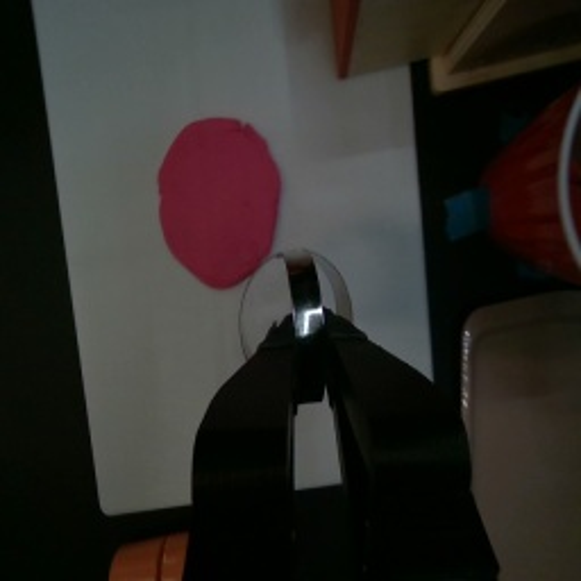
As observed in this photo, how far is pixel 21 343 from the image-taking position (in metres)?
0.283

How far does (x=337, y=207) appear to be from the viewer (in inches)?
10.50

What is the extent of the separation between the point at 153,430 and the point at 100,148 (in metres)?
0.170

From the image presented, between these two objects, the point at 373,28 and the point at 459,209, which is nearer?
the point at 373,28

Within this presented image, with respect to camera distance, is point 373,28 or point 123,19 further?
point 123,19

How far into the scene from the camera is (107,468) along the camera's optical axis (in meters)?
0.280

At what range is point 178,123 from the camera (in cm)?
27.2

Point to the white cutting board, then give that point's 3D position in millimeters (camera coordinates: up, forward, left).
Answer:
(114, 341), at (-29, 278, 137)

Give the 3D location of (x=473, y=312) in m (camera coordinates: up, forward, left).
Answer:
(-0.011, 0.260, -0.136)

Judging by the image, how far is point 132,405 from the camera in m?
0.278

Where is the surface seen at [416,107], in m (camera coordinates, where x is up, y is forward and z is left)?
(0.102, 0.261, -0.095)

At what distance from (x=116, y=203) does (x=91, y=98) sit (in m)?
0.064

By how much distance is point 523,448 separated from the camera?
0.852ft

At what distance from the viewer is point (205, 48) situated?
0.269 metres

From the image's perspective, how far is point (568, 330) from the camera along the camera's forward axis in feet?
0.840

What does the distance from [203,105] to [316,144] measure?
90 millimetres

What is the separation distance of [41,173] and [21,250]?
0.161 ft
